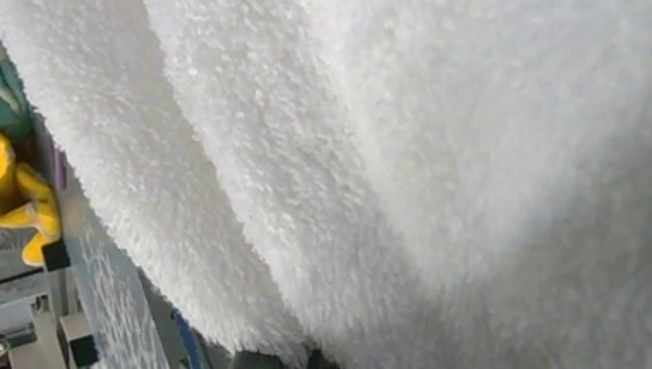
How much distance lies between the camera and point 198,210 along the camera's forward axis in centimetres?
13.1

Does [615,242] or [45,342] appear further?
[45,342]

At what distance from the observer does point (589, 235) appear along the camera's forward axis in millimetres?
87

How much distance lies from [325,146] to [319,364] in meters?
0.034

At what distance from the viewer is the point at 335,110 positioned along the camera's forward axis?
0.390ft

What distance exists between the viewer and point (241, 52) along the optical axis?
12.5cm

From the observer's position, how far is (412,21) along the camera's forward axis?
105 mm

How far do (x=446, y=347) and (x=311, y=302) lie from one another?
0.96 inches

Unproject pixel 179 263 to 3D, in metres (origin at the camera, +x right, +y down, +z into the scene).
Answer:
(-0.026, 0.014, 0.130)

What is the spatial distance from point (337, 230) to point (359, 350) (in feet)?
0.063

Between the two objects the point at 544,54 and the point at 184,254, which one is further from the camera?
the point at 184,254

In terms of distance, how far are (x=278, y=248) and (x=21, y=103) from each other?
716 mm

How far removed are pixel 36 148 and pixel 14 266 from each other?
1.341 meters

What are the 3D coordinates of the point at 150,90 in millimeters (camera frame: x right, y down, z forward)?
(-32, -17, 135)

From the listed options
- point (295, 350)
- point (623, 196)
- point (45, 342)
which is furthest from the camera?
point (45, 342)

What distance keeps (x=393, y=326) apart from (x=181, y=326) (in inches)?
9.28

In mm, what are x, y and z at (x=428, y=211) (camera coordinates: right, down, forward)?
(15, 4, 109)

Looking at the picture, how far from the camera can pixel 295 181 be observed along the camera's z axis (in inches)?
4.79

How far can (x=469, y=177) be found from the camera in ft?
0.333

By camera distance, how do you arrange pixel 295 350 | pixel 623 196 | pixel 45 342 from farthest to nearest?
pixel 45 342 > pixel 295 350 > pixel 623 196

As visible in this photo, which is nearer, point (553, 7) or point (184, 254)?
point (553, 7)

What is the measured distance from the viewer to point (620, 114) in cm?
8.2

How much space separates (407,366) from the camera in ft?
0.363
